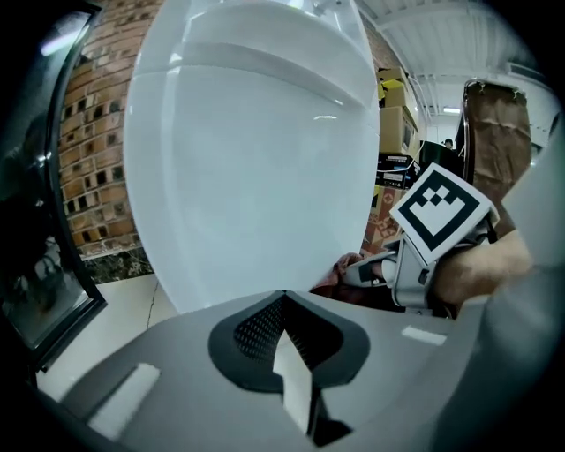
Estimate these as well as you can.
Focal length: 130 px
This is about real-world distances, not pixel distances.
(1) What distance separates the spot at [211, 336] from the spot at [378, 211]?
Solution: ~56.4 centimeters.
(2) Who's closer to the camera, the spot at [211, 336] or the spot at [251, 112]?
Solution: The spot at [211, 336].
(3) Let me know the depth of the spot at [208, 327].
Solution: ~5.2 centimeters.
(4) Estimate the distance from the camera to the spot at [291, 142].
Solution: ~9.4 centimeters.
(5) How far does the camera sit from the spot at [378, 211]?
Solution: ~43.6 centimeters.
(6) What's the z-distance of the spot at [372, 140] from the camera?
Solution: ~15.0 centimeters.
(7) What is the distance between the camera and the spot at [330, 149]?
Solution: ~11.5 centimeters.
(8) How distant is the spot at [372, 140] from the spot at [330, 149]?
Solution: ~10.1 centimeters.
